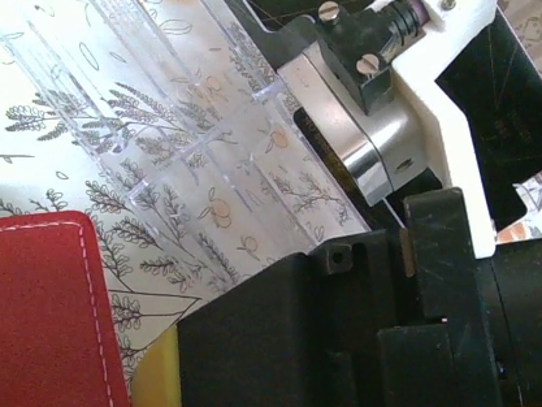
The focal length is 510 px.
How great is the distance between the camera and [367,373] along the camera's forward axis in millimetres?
109

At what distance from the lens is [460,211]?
0.087m

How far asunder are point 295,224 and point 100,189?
0.099 meters

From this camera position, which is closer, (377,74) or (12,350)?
(12,350)

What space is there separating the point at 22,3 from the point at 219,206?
0.107 m

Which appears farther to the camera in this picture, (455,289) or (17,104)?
(17,104)

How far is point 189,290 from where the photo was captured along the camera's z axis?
19.0 cm

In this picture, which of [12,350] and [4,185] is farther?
[4,185]

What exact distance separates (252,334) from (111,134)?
0.377 feet

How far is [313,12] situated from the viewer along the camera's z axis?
18.9 centimetres

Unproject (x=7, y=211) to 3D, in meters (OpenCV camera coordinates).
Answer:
(-0.082, 0.002, 0.157)

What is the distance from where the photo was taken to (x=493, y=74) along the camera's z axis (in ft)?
0.662

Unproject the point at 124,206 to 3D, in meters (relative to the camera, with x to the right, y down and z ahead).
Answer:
(-0.054, 0.001, 0.187)

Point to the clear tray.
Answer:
(133,64)

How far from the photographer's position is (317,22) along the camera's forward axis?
0.135 meters

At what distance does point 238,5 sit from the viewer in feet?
0.619

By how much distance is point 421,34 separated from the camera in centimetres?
13.1

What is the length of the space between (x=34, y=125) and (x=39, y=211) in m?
0.033
